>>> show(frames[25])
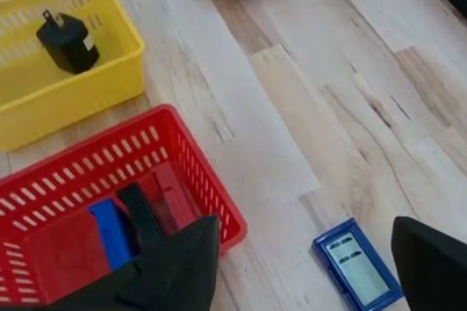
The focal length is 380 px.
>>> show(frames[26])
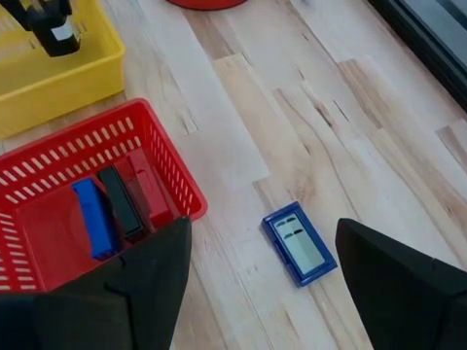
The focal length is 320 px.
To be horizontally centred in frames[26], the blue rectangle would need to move left.
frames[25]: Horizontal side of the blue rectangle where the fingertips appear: left
